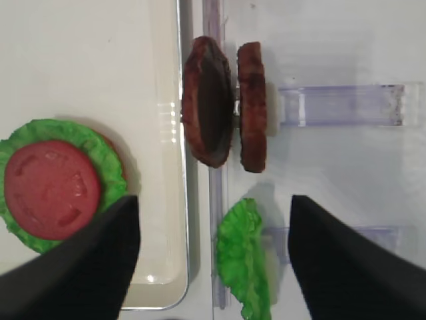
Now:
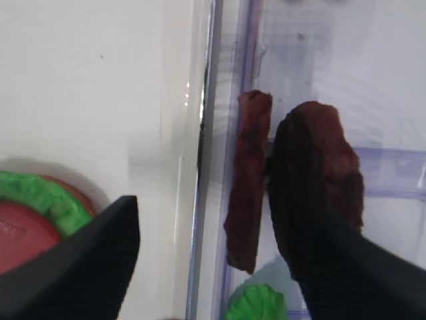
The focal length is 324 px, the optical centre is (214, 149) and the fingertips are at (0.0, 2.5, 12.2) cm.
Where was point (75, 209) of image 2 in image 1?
[99, 142]
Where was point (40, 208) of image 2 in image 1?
[77, 143]
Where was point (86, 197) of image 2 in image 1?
[109, 140]
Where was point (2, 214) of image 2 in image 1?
[51, 146]
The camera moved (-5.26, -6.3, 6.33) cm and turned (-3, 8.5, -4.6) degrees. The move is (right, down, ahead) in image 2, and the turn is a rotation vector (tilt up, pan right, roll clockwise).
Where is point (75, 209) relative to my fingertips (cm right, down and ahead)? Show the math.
In image 1: (99, 142)
Lens distortion: small
Corrected for the turn = (99, 142) rotated by (3, -8.5, 4.6) degrees = (43, 112)
Parallax in y = 112 - 209 = -97 px
Pixels from centre = 112 - 149 = -37 px
Depth = (focal length * move down - pixels from centre * move ahead) / parallax = (324 * (-6.3) - (-37) * 6.33) / (-97) = (-2041.2 - (-234.21)) / (-97) = -1806.99 / (-97) = 18.6 cm
Right of the camera = (x - centre x) * depth / focal length = (75 - 214) * 18.6 / 324 = -8.0 cm
Down from the camera = (y - centre y) * depth / focal length = (209 - 149) * 18.6 / 324 = 3.4 cm
Offset = (right, down, depth) - fingertips = (-8.0, 3.4, 18.6) - (0.0, 2.5, 12.2) = (-8.0, 0.9, 6.4) cm
Would the fingertips close on that exact spot? no
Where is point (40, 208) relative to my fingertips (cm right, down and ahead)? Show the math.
In image 1: (77, 143)
Lens distortion: small
Corrected for the turn = (77, 143) rotated by (3, -8.5, 4.6) degrees = (17, 111)
Parallax in y = 111 - 208 = -97 px
Pixels from centre = 111 - 149 = -38 px
Depth = (focal length * move down - pixels from centre * move ahead) / parallax = (324 * (-6.3) - (-38) * 6.33) / (-97) = (-2041.2 - (-240.54)) / (-97) = -1800.66 / (-97) = 18.6 cm
Right of the camera = (x - centre x) * depth / focal length = (40 - 214) * 18.6 / 324 = -10.0 cm
Down from the camera = (y - centre y) * depth / focal length = (208 - 149) * 18.6 / 324 = 3.4 cm
Offset = (right, down, depth) - fingertips = (-10.0, 3.4, 18.6) - (0.0, 2.5, 12.2) = (-10.0, 0.9, 6.4) cm
Would the fingertips close on that exact spot? no
